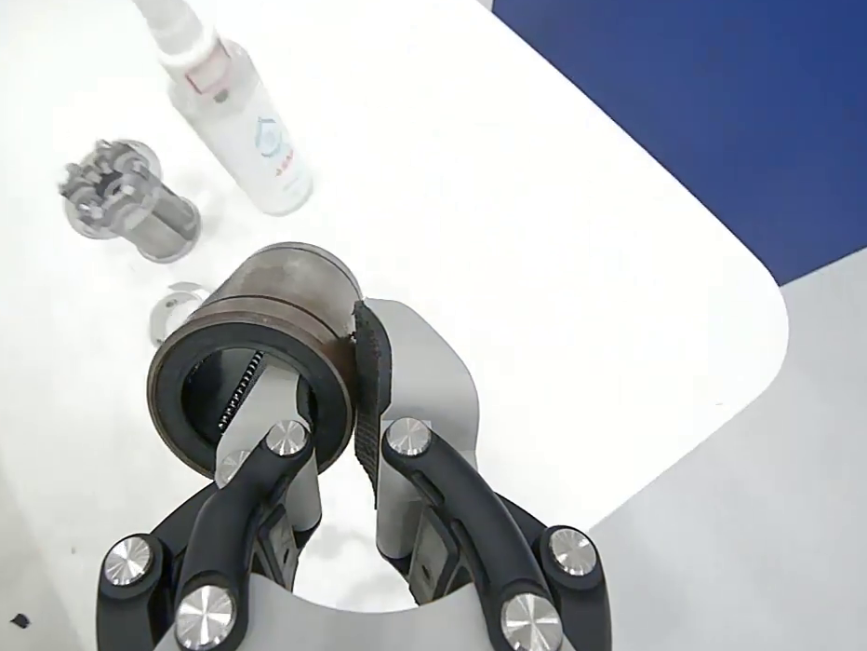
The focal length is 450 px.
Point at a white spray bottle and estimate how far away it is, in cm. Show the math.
Position in the image: (218, 89)
Endpoints: (179, 111), (256, 71)
Span in pixels = √((256 − 179)² + (111 − 71)²) = 87 px
Physical span ≈ 3.7 cm
Distance = focal length × physical span / span in pixels = 450 × 3.7 / 87 = 19.1 cm
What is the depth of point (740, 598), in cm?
72.9
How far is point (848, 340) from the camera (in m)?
0.793
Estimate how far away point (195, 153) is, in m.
0.295
